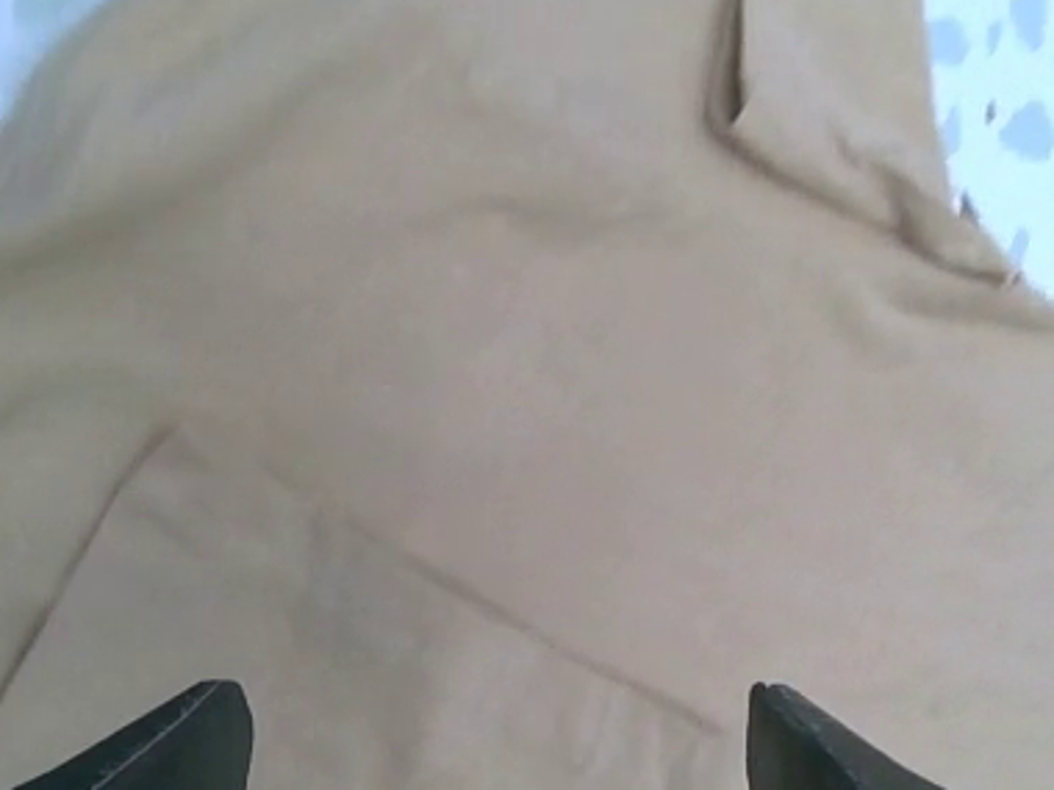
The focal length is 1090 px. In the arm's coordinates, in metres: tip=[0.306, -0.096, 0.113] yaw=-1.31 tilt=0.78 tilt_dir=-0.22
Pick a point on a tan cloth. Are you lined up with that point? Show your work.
Tan cloth: at (464, 336)
Spot straight below the gripper: (316, 565)
Gap right in the picture ≈ 0.034 m
Gap up in the picture ≈ 0.051 m
Picture right, in the arm's axes = (cos(yaw), sin(yaw)) = (cos(-1.31), sin(-1.31)) = (0.258, -0.966)
Picture up, in the arm's axes = (-sin(yaw), cos(yaw)) = (0.966, 0.258)
Move = gap right × picture right + gap up × picture up = 0.034 × (0.258, -0.966) + 0.051 × (0.966, 0.258) = (0.058, -0.020) m
Target = tip + move = (0.306, -0.096) + (0.058, -0.020) = (0.364, -0.116) m
Length of the move = √(0.058² + (-0.020)²) = 0.061 m
Lined up (within 0.02 m)? 0.061 ≥ 0.02, so no
